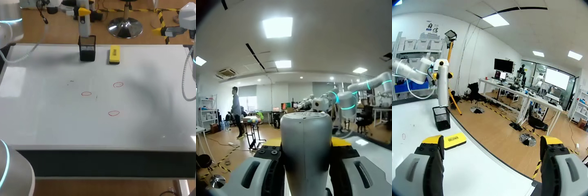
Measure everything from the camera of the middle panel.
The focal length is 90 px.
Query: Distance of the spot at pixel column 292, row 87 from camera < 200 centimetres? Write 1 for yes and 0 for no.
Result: 0
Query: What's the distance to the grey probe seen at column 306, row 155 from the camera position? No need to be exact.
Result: 6 centimetres
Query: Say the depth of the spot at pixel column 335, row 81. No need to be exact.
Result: 488 centimetres
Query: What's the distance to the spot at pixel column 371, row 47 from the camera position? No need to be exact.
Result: 143 centimetres
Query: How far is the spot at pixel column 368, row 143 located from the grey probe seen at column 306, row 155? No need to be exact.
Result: 66 centimetres
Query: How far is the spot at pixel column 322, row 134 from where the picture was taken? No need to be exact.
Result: 7 centimetres
